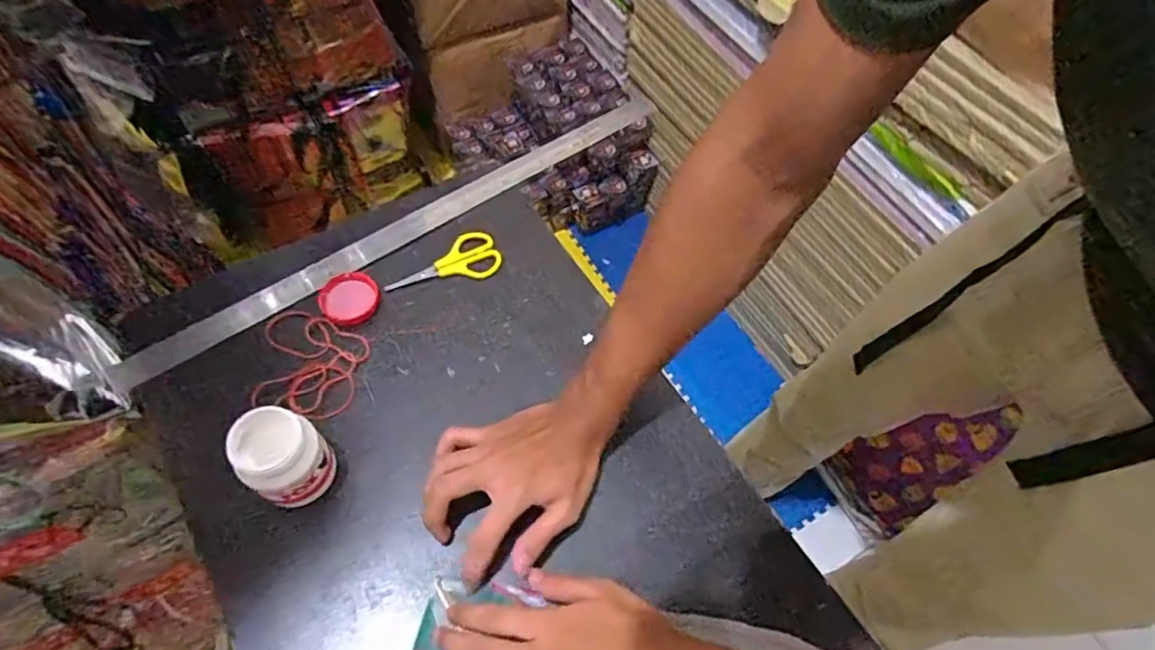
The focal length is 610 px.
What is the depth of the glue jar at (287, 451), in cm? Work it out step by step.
Opposite edges: (227, 457), (336, 457)
Physical size ≈ 8.2 cm
Apparent size = 336 - 227 = 109 px
Distance = focal length × physical size / apparent size = 610 × 8.2 / 109 = 45.9 cm
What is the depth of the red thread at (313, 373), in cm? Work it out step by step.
Opposite edges: (263, 331), (371, 356)
Physical size ≈ 9.8 cm
Apparent size = √((371 - 263)² + (356 - 331)²) = 111 px
Distance = focal length × physical size / apparent size = 610 × 9.8 / 111 = 53.9 cm
